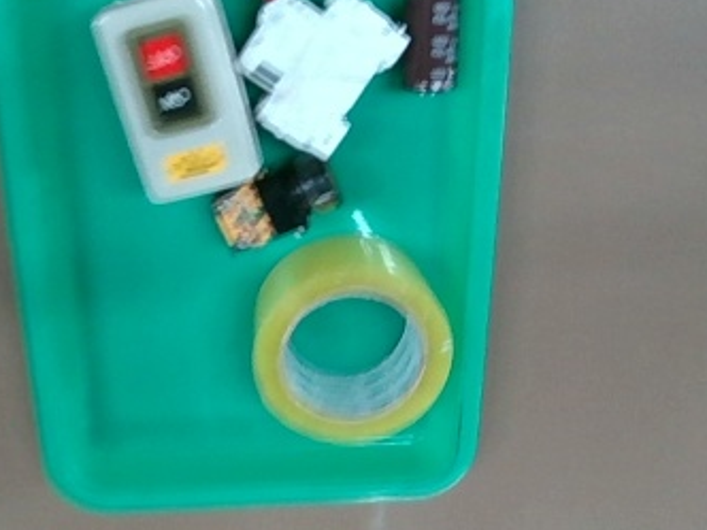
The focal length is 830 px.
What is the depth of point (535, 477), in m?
0.55
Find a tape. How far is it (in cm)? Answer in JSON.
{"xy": [380, 401], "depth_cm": 48.2}
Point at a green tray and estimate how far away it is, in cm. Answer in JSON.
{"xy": [135, 294], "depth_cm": 48.5}
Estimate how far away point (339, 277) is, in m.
0.44
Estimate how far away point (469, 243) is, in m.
0.46
